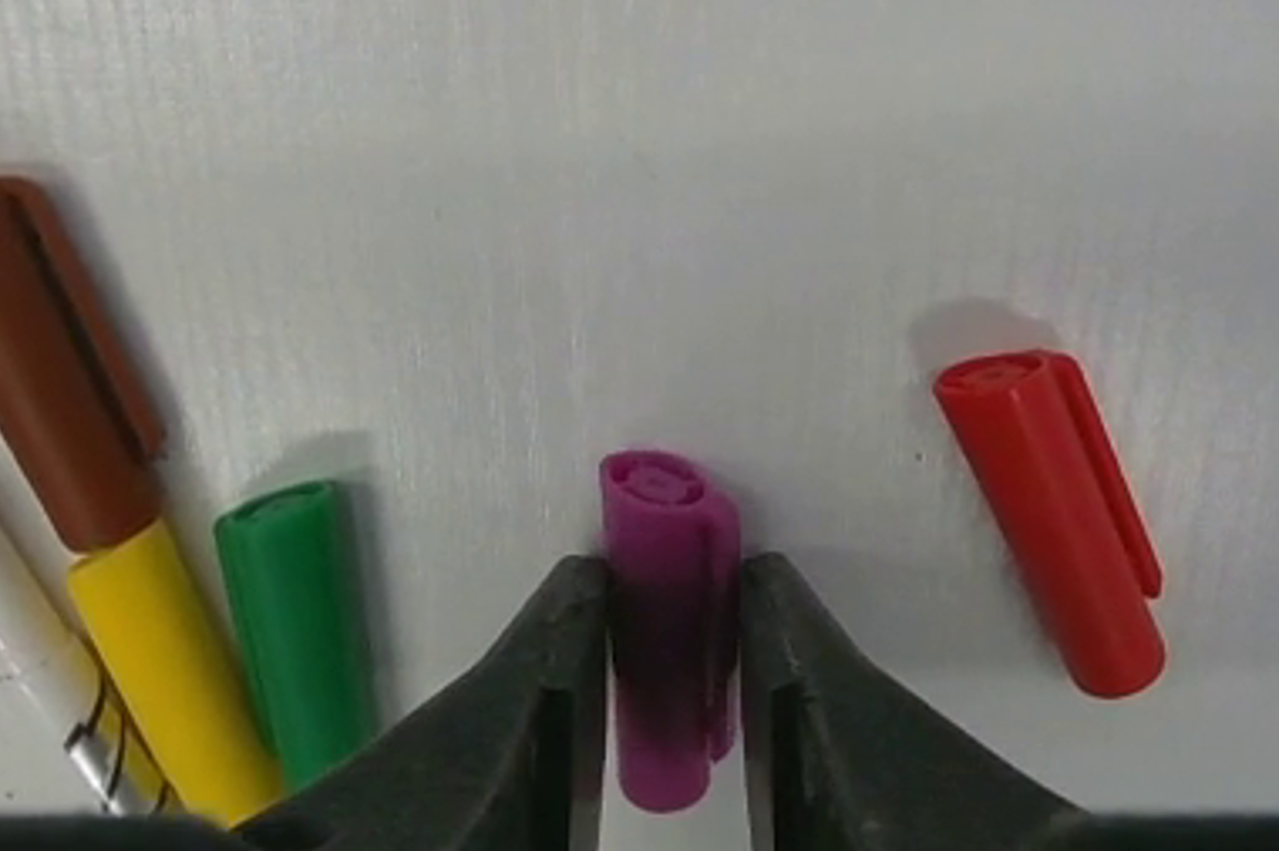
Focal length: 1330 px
With the origin at the dark red cap near column 1021, row 415 and x increasing to the right in the image, is the green cap near column 291, row 566's x coordinate negative or positive?
negative
Turn this picture upside down. Is the dark red cap near column 1021, row 415 then on the left or right of the green cap near column 291, row 566?
left
